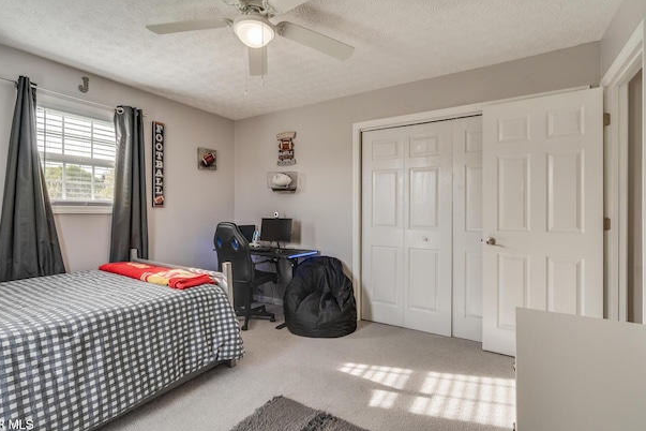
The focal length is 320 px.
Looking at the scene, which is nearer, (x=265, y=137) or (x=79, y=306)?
(x=79, y=306)

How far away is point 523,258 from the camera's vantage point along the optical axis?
2.48 meters

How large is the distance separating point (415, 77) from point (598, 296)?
2.25 metres

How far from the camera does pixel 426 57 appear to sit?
257cm

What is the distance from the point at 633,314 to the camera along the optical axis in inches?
86.2

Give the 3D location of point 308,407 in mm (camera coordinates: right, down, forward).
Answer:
(-89, 1130, 1880)

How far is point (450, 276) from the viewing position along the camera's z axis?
2.97 meters

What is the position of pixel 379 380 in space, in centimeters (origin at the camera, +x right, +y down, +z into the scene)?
(39, 114, 222)

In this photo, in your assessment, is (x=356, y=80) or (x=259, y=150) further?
(x=259, y=150)

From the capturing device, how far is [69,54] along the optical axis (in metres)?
2.47

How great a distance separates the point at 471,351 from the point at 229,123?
148 inches

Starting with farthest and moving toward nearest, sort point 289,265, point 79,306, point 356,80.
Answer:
point 289,265
point 356,80
point 79,306

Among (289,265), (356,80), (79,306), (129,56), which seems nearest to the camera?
(79,306)

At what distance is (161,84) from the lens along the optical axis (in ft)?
10.1

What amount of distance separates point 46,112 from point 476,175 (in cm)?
364

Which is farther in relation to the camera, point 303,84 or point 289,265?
point 289,265

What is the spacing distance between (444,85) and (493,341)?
7.36 feet

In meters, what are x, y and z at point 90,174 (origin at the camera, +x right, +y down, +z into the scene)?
(-2.11, -0.38, 2.89)

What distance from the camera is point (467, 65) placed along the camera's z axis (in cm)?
273

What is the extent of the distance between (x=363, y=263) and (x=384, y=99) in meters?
1.70

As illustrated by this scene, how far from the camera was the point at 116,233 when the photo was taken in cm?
298

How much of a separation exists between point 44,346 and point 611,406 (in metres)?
2.05

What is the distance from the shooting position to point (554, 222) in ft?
7.76
